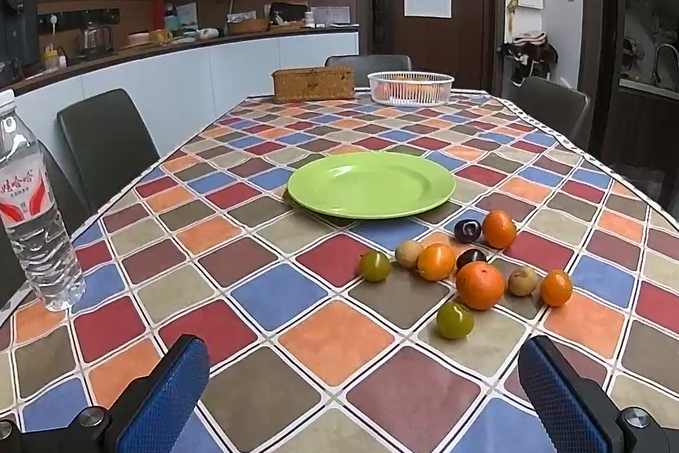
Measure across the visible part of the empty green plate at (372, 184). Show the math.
Real size: about 22.5 cm
Opposite edges: (284, 187), (456, 183)
Apparent size = sqrt((456 - 284)^2 + (187 - 183)^2) = 172 px
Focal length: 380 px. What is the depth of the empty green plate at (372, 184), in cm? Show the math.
Distance = focal length * real size / apparent size = 380 * 22.5 / 172 = 49.7 cm
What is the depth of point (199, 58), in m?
1.80
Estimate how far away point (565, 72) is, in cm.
191.0
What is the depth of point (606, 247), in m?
0.38
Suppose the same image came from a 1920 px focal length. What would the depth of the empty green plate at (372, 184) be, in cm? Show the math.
Distance = focal length * real size / apparent size = 1920 * 22.5 / 172 = 251.2 cm
